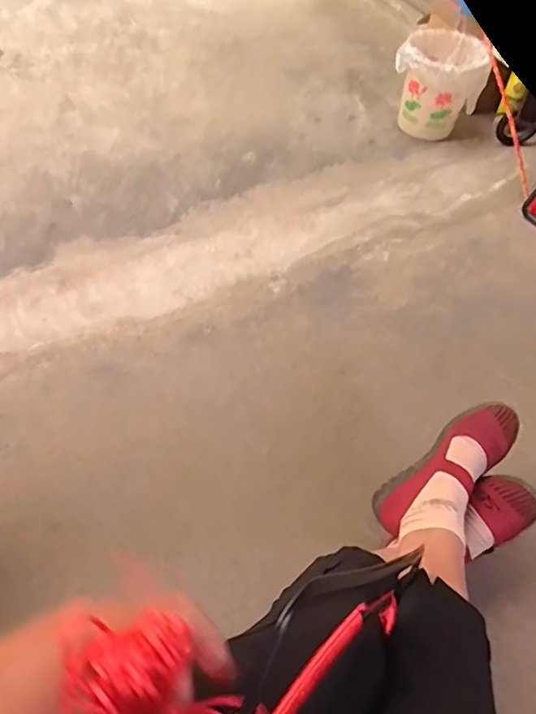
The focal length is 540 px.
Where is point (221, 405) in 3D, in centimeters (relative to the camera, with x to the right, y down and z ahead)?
(-8.5, 8.8, 98.4)

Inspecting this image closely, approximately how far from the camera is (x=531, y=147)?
1.63 metres

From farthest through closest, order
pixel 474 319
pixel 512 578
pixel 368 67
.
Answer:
pixel 368 67, pixel 474 319, pixel 512 578

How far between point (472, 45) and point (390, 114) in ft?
0.91

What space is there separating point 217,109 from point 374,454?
3.932 ft

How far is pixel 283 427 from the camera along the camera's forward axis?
97.1cm

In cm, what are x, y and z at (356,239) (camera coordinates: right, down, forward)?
(21.1, -27.9, 128.7)

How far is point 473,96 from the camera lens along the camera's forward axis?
4.851 ft

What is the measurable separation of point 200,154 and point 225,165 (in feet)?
0.27

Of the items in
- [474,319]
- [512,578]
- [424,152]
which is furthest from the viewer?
[424,152]

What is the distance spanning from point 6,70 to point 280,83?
861 mm

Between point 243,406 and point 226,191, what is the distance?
667 mm

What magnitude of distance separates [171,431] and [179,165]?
814mm

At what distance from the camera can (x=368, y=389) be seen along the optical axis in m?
1.03

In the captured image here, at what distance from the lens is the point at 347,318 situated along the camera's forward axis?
112.4 centimetres

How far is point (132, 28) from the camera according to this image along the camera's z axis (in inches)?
73.79

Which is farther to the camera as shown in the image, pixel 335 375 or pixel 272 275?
pixel 272 275

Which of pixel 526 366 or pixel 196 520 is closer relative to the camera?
pixel 196 520

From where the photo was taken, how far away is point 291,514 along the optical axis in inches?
33.64

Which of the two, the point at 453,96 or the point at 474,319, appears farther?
the point at 453,96

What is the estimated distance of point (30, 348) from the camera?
1.04m

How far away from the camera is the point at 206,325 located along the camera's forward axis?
3.591 feet

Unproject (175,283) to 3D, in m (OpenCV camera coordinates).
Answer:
(-0.200, -0.159, 1.173)
